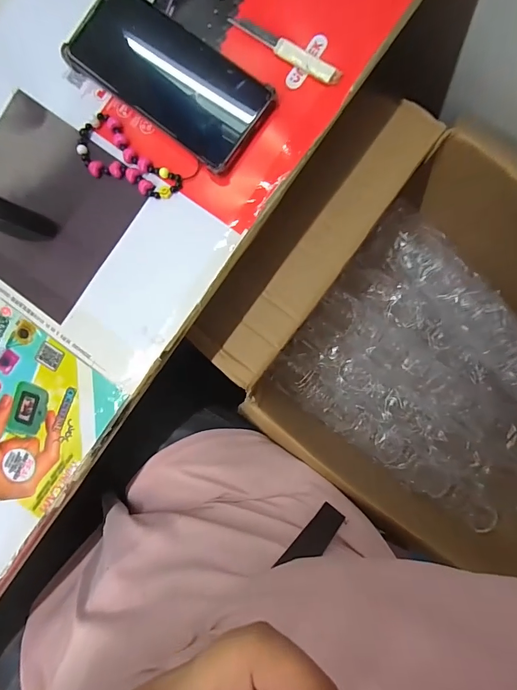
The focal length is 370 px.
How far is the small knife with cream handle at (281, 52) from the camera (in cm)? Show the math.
Opposite edges: (230, 18), (337, 81)
Physical span ≈ 9.9 cm
Span in the image = √((337 − 230)² + (81 − 18)²) = 124 px
Depth = focal length × physical span ÷ span in the image = 370 × 9.9 ÷ 124 = 29.5 cm
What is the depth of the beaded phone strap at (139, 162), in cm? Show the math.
Opposite edges: (81, 127), (169, 199)
Physical span ≈ 9.2 cm
Span in the image = √((169 − 81)² + (199 − 127)²) = 114 px
Depth = focal length × physical span ÷ span in the image = 370 × 9.2 ÷ 114 = 29.9 cm
